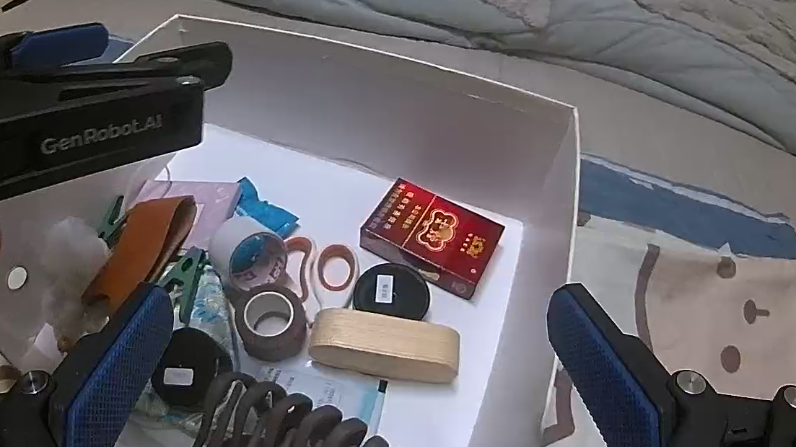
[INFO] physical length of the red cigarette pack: 85 mm
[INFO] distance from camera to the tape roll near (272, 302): 251 mm
